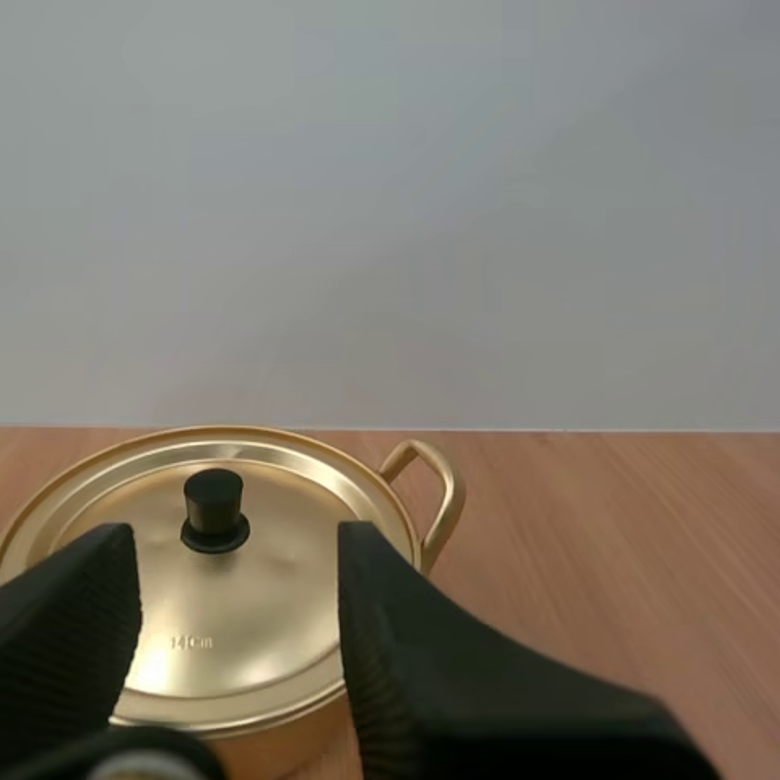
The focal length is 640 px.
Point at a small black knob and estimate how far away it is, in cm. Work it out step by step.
Pixel: (216, 528)
Edges: (216, 468), (216, 553)
Size in pixels = 553 - 468 = 85 px
True size ≈ 3.2 cm
Distance from the camera = focal length · true size / size in pixels = 640 · 3.2 / 85 = 24.1 cm
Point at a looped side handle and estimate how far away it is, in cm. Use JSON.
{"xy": [411, 447], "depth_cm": 28.4}
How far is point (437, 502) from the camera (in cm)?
39.1
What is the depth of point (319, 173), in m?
0.377
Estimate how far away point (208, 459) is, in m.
0.318
